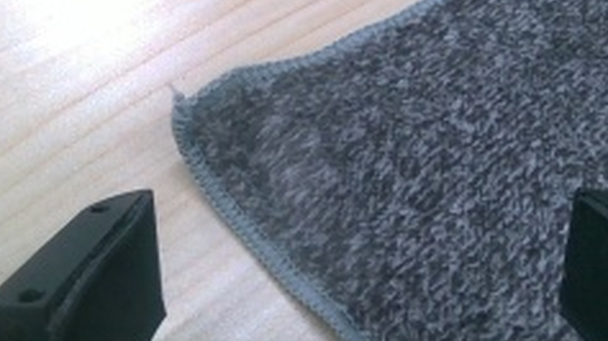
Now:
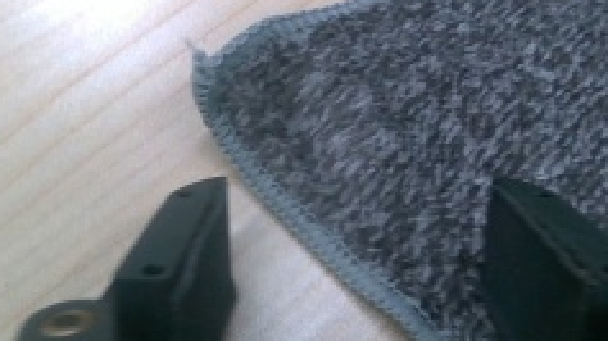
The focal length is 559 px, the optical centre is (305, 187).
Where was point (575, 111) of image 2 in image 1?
[488, 159]
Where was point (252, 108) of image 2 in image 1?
[220, 142]
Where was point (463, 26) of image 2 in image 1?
[402, 82]
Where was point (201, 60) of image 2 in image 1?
[180, 101]
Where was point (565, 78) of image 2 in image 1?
[482, 130]
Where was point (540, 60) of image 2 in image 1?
[463, 114]
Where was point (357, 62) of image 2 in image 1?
[311, 109]
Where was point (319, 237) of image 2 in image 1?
[269, 251]
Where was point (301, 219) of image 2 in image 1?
[255, 236]
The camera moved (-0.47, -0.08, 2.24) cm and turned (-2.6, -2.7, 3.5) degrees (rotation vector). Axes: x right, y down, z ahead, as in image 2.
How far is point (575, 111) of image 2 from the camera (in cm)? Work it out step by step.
In image 1: (488, 159)
Lens distortion: small
With the camera's turn undone = (488, 159) rotated by (2.6, 2.7, -3.5) degrees = (516, 121)
Parallax in x = 516 - 575 = -59 px
Pixels from centre = 516 - 305 = 211 px
Depth = (focal length * move right - pixels from centre * move ahead) / parallax = (559 * (-0.47) - 211 * 2.24) / (-59) = (-262.73 - 472.64) / (-59) = -735.37 / (-59) = 12.5 cm
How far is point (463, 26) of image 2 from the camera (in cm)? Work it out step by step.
In image 1: (402, 82)
Lens distortion: small
With the camera's turn undone = (402, 82) rotated by (2.6, 2.7, -3.5) degrees = (423, 48)
Parallax in x = 423 - 463 = -40 px
Pixels from centre = 423 - 305 = 118 px
Depth = (focal length * move right - pixels from centre * move ahead) / parallax = (559 * (-0.47) - 118 * 2.24) / (-40) = (-262.73 - 264.32) / (-40) = -527.05 / (-40) = 13.2 cm
